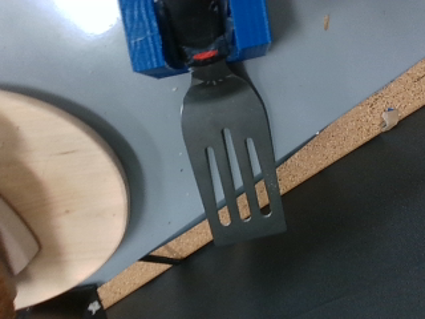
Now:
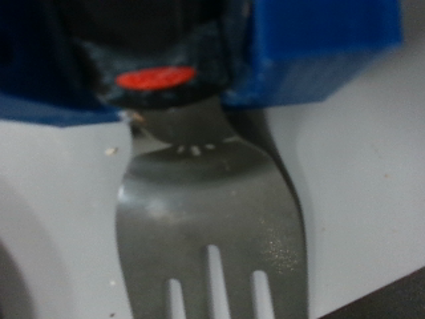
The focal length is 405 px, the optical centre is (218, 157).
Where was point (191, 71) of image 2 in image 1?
[216, 51]
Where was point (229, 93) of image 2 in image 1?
[228, 57]
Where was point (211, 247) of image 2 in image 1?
[225, 129]
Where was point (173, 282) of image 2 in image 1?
[209, 148]
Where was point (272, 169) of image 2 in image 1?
[249, 88]
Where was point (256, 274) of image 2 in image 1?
[248, 140]
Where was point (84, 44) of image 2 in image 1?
[182, 47]
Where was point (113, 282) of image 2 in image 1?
[181, 153]
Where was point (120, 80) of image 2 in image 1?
[193, 57]
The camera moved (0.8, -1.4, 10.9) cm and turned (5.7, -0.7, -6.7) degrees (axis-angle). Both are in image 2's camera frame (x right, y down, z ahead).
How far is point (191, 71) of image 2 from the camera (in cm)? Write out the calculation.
Match in image 1: (216, 51)
Lens distortion: small
With the camera's turn undone = (216, 51) rotated by (-5.7, 0.7, 6.7) degrees = (231, 94)
Disparity in x = 231 − 191 = 40 px
Pixels from centre = 231 − 218 = 13 px
Depth = (focal length × move right − pixels from centre × move ahead) ÷ disparity = (405 × 0.8 − 13 × 10.9) ÷ 40 = (324 − 141.7) ÷ 40 = 182.3 ÷ 40 = 4.6 cm
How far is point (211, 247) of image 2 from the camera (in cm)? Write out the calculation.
Match in image 1: (225, 129)
Lens distortion: small
With the camera's turn undone = (225, 129) rotated by (-5.7, 0.7, 6.7) degrees = (231, 171)
Disparity in y = 171 − 247 = -76 px
Pixels from centre = 171 − 157 = 14 px
Depth = (focal length × move down − pixels from centre × move ahead) ÷ disparity = (405 × (-1.4) − 14 × 10.9) ÷ (-76) = (-567 − 152.6) ÷ (-76) = -719.6 ÷ (-76) = 9.5 cm
